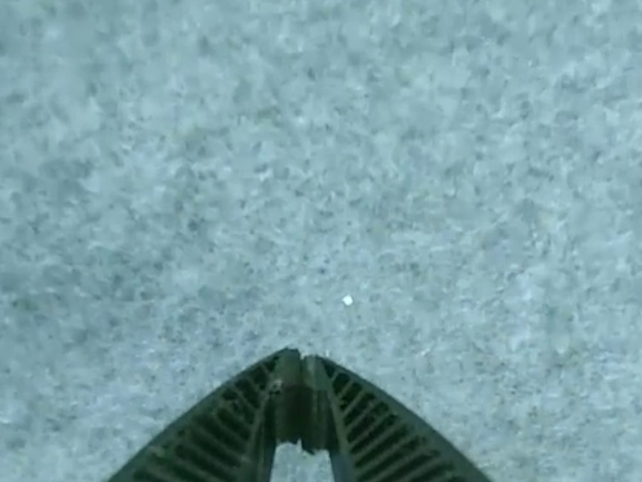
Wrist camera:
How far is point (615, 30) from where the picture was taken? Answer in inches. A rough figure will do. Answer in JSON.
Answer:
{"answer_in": 5}
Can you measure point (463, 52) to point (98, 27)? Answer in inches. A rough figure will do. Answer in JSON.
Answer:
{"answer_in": 3}
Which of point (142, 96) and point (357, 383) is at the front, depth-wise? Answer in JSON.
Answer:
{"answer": "point (357, 383)"}
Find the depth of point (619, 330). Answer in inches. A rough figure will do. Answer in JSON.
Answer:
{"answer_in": 5}
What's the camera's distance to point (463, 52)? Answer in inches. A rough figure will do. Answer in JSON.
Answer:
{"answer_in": 5}
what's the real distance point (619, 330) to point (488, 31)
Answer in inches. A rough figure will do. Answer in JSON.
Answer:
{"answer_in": 3}
